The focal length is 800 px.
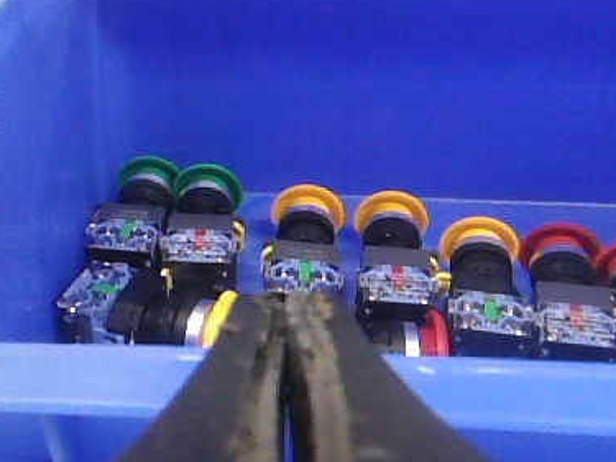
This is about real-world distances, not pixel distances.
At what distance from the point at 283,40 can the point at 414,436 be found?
0.366 metres

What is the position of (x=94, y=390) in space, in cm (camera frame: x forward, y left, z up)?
(13.7, 3.6, -2.6)

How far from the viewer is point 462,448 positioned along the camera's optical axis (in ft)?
0.265

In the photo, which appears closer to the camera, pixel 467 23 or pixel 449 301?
pixel 449 301

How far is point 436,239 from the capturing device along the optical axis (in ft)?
1.480

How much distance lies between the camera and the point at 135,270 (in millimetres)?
372

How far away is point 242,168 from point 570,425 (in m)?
0.348

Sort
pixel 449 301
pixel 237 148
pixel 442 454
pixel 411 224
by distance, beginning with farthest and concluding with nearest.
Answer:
pixel 237 148
pixel 411 224
pixel 449 301
pixel 442 454

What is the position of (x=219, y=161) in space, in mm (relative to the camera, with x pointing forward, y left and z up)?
(468, 52, 40)

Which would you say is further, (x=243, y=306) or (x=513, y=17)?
(x=513, y=17)

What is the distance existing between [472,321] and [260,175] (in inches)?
6.54

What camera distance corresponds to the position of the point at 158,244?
1.297 ft

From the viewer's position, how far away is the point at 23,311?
32.2cm

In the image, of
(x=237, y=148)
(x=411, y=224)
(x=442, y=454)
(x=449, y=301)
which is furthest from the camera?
(x=237, y=148)

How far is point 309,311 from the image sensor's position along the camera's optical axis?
0.122 meters

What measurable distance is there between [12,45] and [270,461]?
0.260 metres

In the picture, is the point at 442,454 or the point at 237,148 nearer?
the point at 442,454

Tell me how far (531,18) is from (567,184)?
4.20 inches

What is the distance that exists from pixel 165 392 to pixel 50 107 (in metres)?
0.241

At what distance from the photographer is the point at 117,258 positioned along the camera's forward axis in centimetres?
38.6

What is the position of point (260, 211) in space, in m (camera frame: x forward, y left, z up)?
(0.465, 0.028, 0.011)

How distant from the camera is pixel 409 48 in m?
0.428

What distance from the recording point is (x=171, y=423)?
8.6cm
